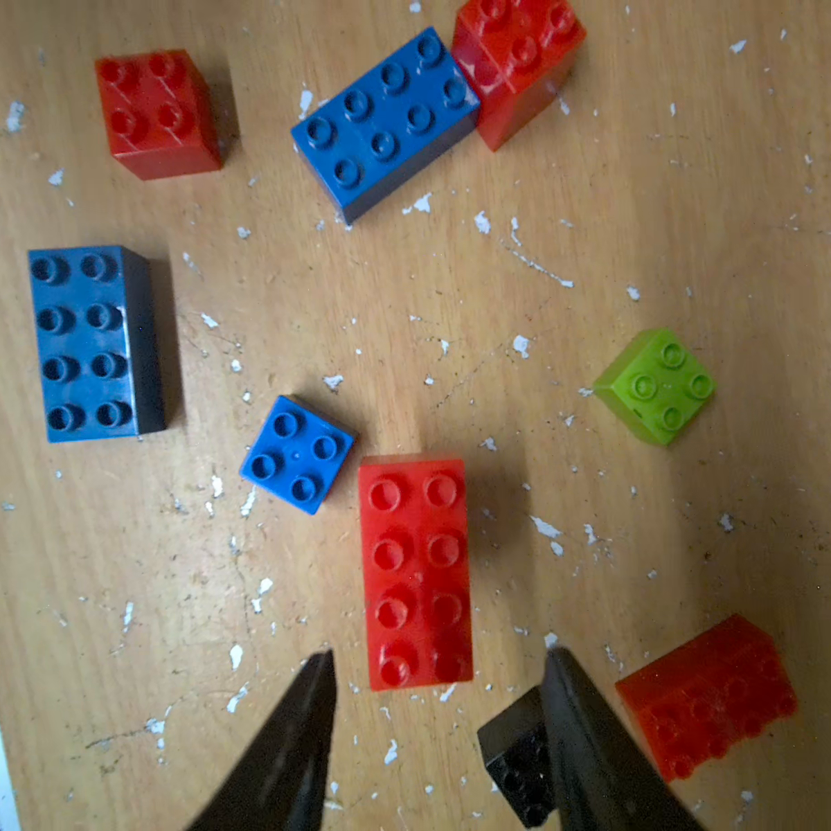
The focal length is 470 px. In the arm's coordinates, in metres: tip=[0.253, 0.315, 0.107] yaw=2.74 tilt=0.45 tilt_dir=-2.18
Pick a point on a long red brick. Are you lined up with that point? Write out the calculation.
Long red brick: at (415, 570)
Going straight down, the gripper lands at: (416, 597)
Error right in the image ≈ 0.000 m
Error up in the image ≈ 0.007 m
Image right, in the arm's axes = (cos(yaw), sin(yaw)) = (cos(2.74), sin(2.74)) = (-0.920, 0.391)
Image up, in the arm's axes = (-sin(yaw), cos(yaw)) = (-0.391, -0.920)
Move = error right × image right + error up × image up = 0.000 × (-0.920, 0.391) + 0.007 × (-0.391, -0.920) = (-0.003, -0.006) m
Target = tip + move = (0.253, 0.315) + (-0.003, -0.006) = (0.250, 0.309) m
Length of the move = √((-0.003)² + (-0.006)²) = 0.007 m
Lined up (within 0.02 m)? 0.007 < 0.02, so yes
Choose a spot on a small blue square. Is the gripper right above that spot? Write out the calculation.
Small blue square: at (298, 453)
Going straight down, the gripper lands at: (416, 597)
Error right in the image ≈ -0.040 m
Error up in the image ≈ 0.034 m
Image right, in the arm's axes = (cos(yaw), sin(yaw)) = (cos(2.74), sin(2.74)) = (-0.920, 0.391)
Image up, in the arm's axes = (-sin(yaw), cos(yaw)) = (-0.391, -0.920)
Move = error right × image right + error up × image up = -0.040 × (-0.920, 0.391) + 0.034 × (-0.391, -0.920) = (0.024, -0.047) m
Target = tip + move = (0.253, 0.315) + (0.024, -0.047) = (0.277, 0.268) m
Length of the move = √(0.024² + (-0.047)²) = 0.053 m
Lined up (within 0.02 m)? 0.053 ≥ 0.02, so no
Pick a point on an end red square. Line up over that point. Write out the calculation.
End red square: at (515, 66)
Going straight down, the gripper lands at: (416, 597)
Error right in the image ≈ 0.033 m
Error up in the image ≈ 0.153 m
Image right, in the arm's axes = (cos(yaw), sin(yaw)) = (cos(2.74), sin(2.74)) = (-0.920, 0.391)
Image up, in the arm's axes = (-sin(yaw), cos(yaw)) = (-0.391, -0.920)
Move = error right × image right + error up × image up = 0.033 × (-0.920, 0.391) + 0.153 × (-0.391, -0.920) = (-0.090, -0.128) m
Target = tip + move = (0.253, 0.315) + (-0.090, -0.128) = (0.163, 0.187) m
Length of the move = √((-0.090)² + (-0.128)²) = 0.156 m
Lined up before moving (within 0.02 m)? 0.156 ≥ 0.02, so no
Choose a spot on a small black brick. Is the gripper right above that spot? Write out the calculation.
Small black brick: at (515, 762)
Going straight down, the gripper lands at: (416, 597)
Error right in the image ≈ 0.041 m
Error up in the image ≈ -0.077 m
Image right, in the arm's axes = (cos(yaw), sin(yaw)) = (cos(2.74), sin(2.74)) = (-0.920, 0.391)
Image up, in the arm's axes = (-sin(yaw), cos(yaw)) = (-0.391, -0.920)
Move = error right × image right + error up × image up = 0.041 × (-0.920, 0.391) + (-0.077) × (-0.391, -0.920) = (-0.008, 0.087) m
Target = tip + move = (0.253, 0.315) + (-0.008, 0.087) = (0.245, 0.402) m
Length of the move = √((-0.008)² + 0.087²) = 0.087 m
Lined up (within 0.02 m)? 0.087 ≥ 0.02, so no
